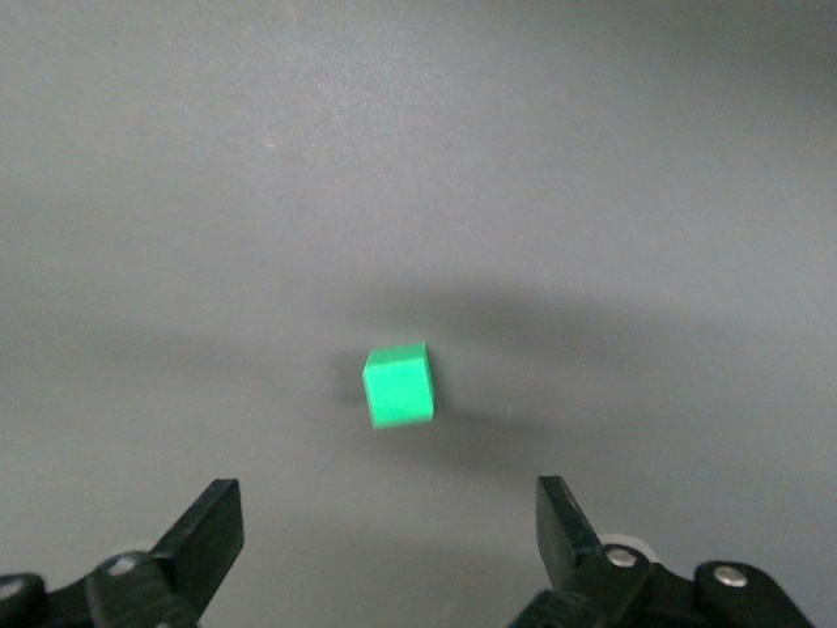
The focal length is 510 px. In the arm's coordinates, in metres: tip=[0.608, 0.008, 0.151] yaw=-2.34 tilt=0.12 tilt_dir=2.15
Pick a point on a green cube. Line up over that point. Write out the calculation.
Green cube: at (396, 372)
Going straight down, the gripper lands at: (410, 384)
Gap right in the picture: about -0.008 m
Gap up in the picture: about 0.008 m
Picture right, in the arm's axes = (cos(yaw), sin(yaw)) = (cos(-2.34), sin(-2.34)) = (-0.696, -0.718)
Picture up, in the arm's axes = (-sin(yaw), cos(yaw)) = (0.718, -0.696)
Move = gap right * picture right + gap up * picture up = -0.008 * (-0.696, -0.718) + 0.008 * (0.718, -0.696) = (0.011, 0.000) m
Target = tip + move = (0.608, 0.008) + (0.011, 0.000) = (0.619, 0.008) m
Distance to move = sqrt(0.011^2 + 0.000^2) = 0.011 m
Lined up to begin with (within 0.02 m)? 0.011 < 0.02, so yes
